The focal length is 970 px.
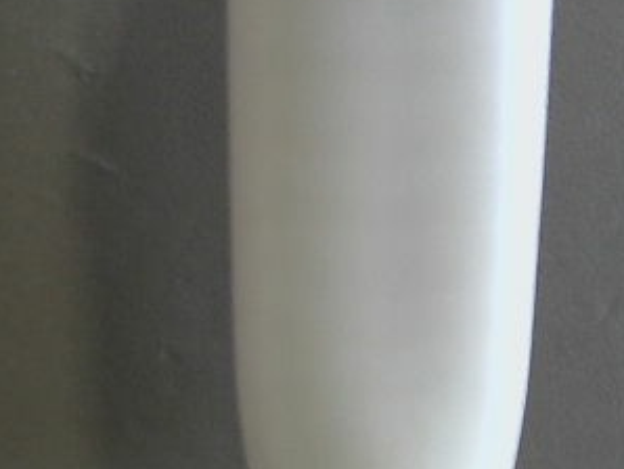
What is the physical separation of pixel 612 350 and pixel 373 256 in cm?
7.6

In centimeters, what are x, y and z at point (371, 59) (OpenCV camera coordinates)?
(0.9, -2.6, 15.1)

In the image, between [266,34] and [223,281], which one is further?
[223,281]

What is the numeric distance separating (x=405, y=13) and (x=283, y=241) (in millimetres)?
39

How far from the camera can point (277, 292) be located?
6.04 inches

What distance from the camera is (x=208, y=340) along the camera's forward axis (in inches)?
7.82

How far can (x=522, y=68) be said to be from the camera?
0.17 meters

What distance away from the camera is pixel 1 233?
0.20 m

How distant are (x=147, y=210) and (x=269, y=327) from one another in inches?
2.22

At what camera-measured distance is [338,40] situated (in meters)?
0.15

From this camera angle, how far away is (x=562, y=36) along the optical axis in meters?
0.20

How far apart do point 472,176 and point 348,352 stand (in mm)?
35

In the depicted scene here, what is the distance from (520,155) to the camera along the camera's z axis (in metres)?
0.16

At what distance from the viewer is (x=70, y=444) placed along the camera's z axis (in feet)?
0.65

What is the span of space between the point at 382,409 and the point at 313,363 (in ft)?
0.04

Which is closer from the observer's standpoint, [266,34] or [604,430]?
[266,34]

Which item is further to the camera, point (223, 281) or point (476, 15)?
point (223, 281)

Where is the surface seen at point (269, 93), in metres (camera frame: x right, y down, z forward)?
(-0.007, -0.022, 0.157)

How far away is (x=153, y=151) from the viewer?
0.20 m

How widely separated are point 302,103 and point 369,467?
0.188 ft

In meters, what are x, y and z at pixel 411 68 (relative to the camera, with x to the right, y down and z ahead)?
(0.015, -0.025, 0.153)
